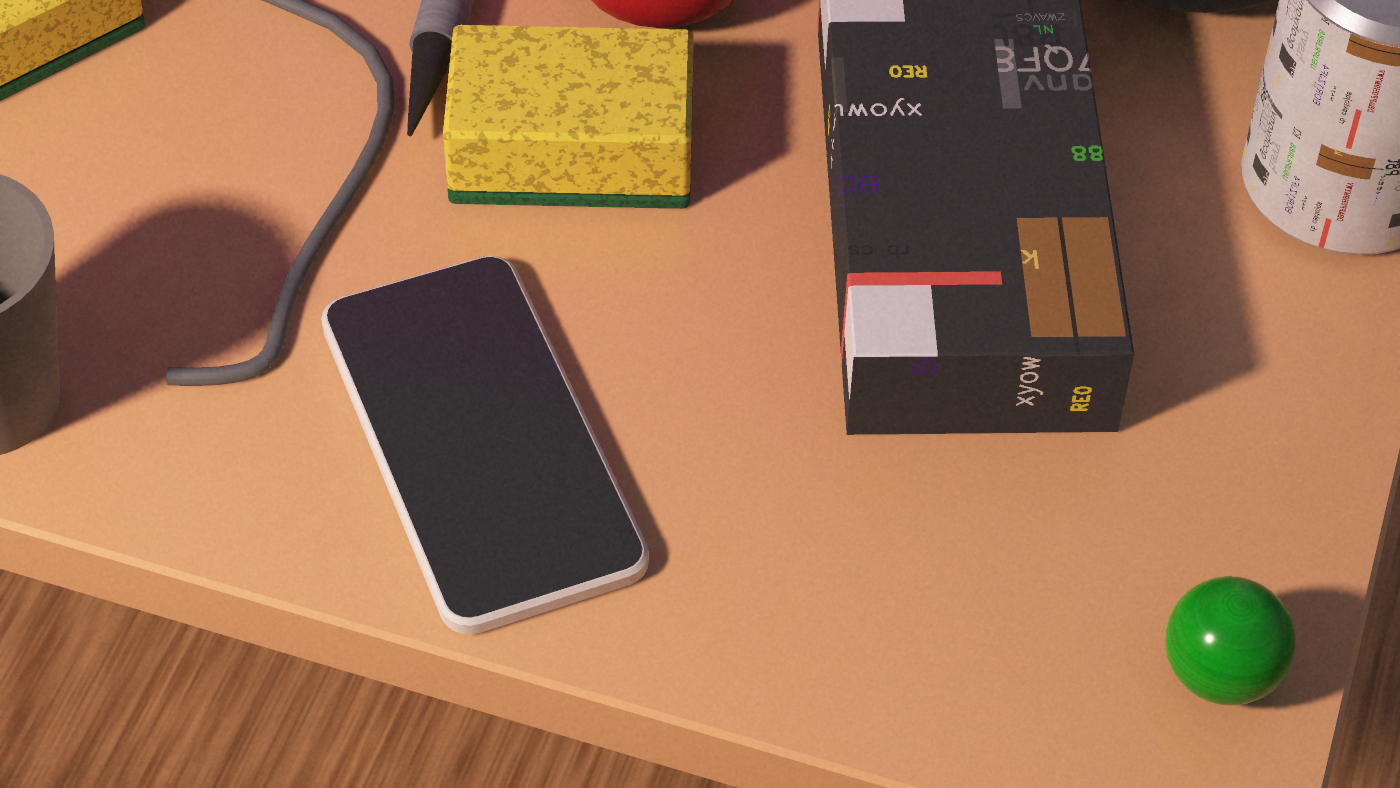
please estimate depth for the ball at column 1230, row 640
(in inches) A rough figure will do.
approx. 35 in

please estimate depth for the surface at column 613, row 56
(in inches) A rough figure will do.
approx. 40 in

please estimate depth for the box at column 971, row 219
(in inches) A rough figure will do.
approx. 38 in

